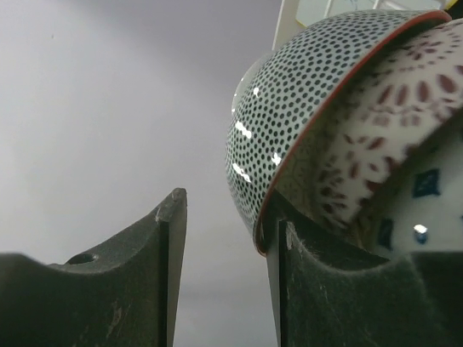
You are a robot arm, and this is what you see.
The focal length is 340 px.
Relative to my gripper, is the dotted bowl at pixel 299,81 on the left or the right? right
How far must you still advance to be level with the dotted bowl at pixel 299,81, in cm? 1.3 centimeters
